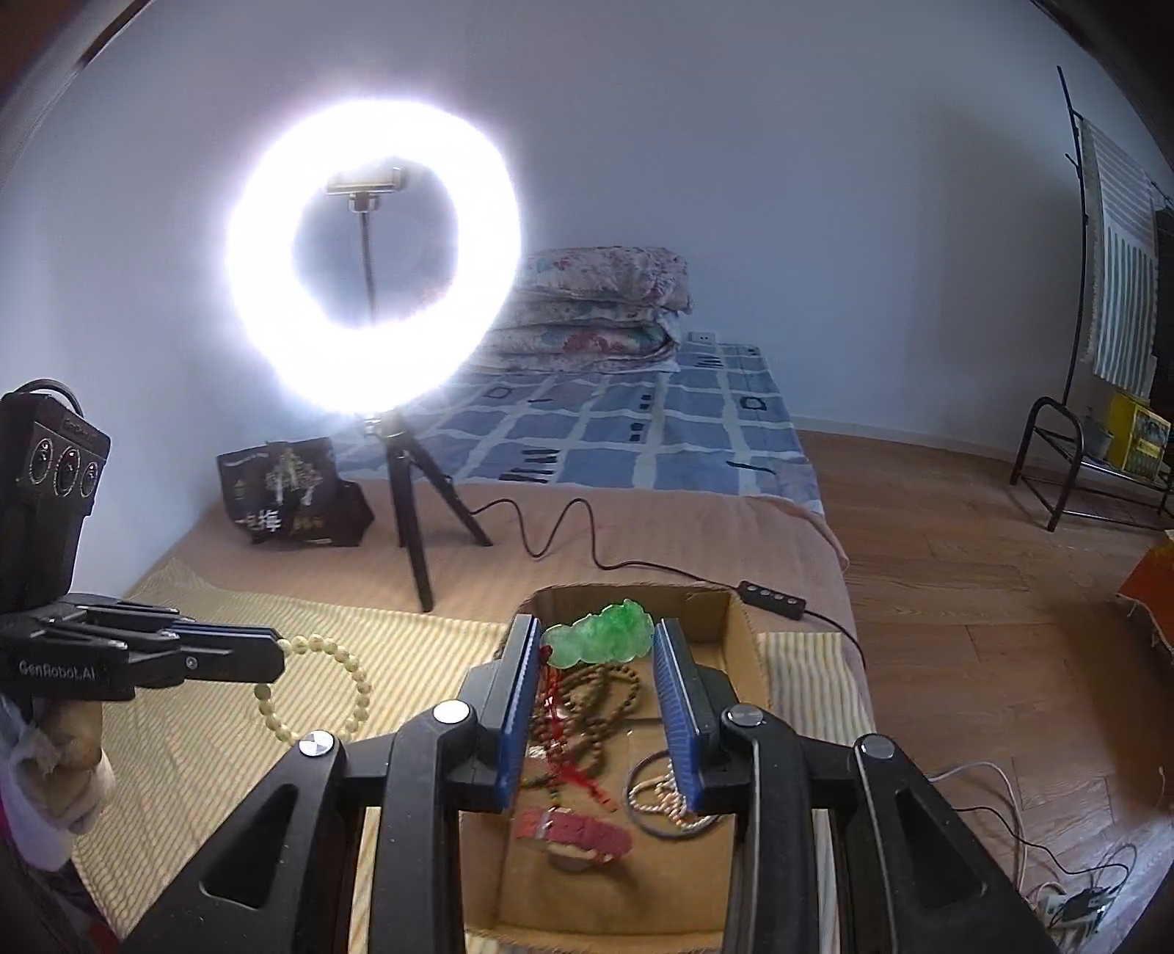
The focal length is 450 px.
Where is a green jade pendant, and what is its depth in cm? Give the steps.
Location: (617, 634)
Edge pixels: (548, 659), (652, 621)
Size in the image = sqrt((652 - 548)^2 + (659 - 621)^2) = 111 px
True size: about 3.1 cm
Depth = focal length * true size / size in the image = 450 * 3.1 / 111 = 12.6 cm
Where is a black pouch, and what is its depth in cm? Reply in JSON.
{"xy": [283, 492], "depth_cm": 49.2}
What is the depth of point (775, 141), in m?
1.018
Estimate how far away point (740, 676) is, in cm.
30.5
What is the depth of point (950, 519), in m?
1.016
